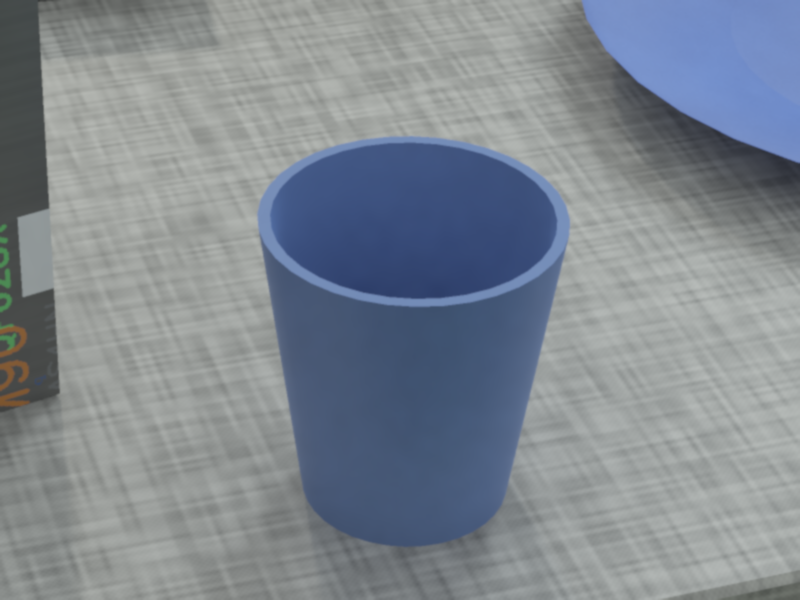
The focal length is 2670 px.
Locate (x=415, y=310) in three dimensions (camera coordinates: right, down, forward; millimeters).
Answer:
(3, 2, 597)

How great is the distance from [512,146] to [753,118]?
0.237 feet

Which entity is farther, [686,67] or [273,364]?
[686,67]

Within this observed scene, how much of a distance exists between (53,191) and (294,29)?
12.0 cm

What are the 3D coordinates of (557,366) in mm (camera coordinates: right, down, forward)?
(42, 18, 713)

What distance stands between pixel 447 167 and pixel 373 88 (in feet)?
0.591

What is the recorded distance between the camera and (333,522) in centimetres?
65.4

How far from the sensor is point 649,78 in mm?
805

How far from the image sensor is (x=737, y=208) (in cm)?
78.0

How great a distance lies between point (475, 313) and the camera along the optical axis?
0.601m

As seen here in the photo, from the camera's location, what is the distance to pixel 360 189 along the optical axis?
656 mm

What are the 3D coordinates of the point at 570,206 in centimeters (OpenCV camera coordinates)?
(5.0, -2.7, 77.8)

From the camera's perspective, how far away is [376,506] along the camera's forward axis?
64.2 centimetres

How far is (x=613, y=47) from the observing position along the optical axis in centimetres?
81.9

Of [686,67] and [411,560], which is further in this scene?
[686,67]

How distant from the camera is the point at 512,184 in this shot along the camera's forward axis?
0.647m

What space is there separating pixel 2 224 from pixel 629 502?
0.170m

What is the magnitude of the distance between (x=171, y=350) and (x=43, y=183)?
0.246 feet

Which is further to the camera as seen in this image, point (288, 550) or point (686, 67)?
point (686, 67)

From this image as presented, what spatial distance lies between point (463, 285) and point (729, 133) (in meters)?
0.144

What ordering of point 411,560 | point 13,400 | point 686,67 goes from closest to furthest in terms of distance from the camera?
1. point 411,560
2. point 13,400
3. point 686,67

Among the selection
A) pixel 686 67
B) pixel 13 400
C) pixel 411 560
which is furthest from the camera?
pixel 686 67

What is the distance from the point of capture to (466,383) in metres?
0.616
